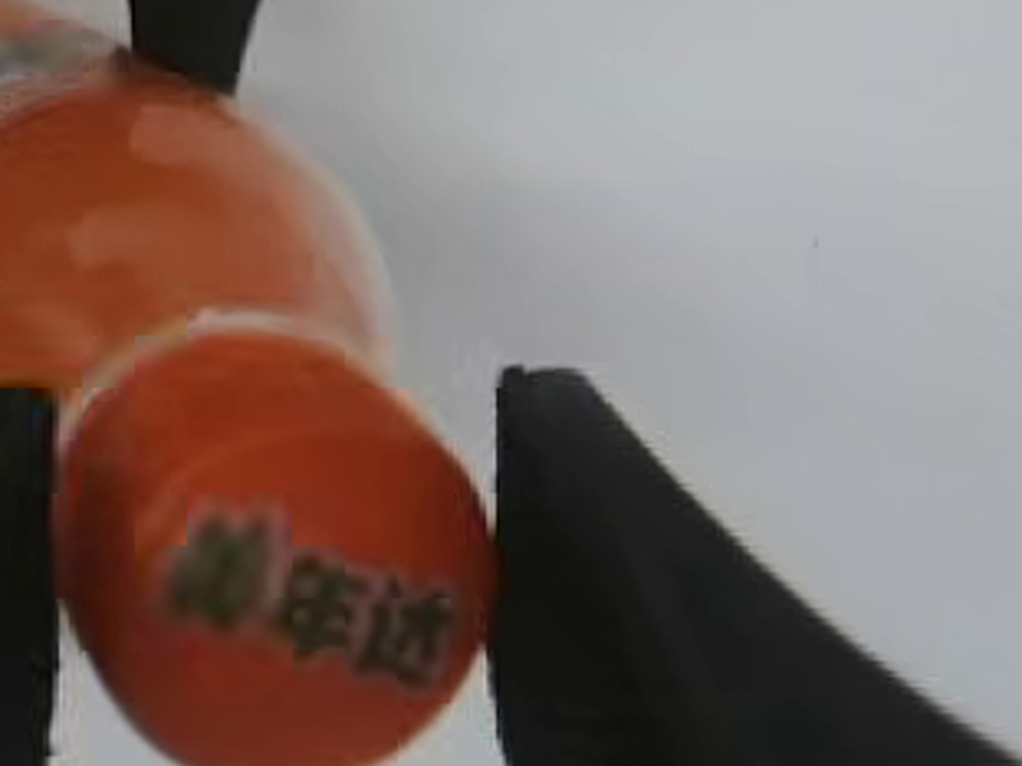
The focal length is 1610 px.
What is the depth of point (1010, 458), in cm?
45.1
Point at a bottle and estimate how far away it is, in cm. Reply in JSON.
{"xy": [54, 215], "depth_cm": 16.4}
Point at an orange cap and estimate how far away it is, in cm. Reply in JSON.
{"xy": [274, 540], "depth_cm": 11.2}
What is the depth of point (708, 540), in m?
0.09
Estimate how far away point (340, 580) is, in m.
0.11
